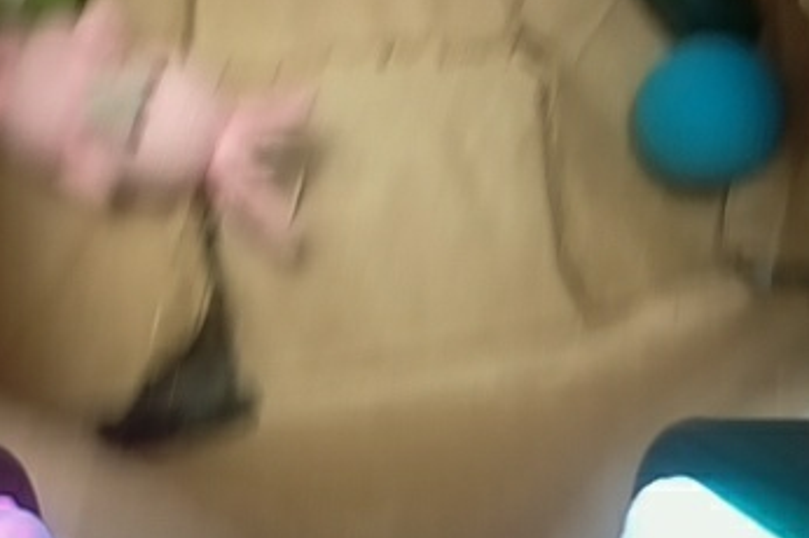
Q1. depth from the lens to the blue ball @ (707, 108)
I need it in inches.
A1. About 8.3 inches.

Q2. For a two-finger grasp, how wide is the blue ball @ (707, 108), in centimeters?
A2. About 3.9 centimeters.

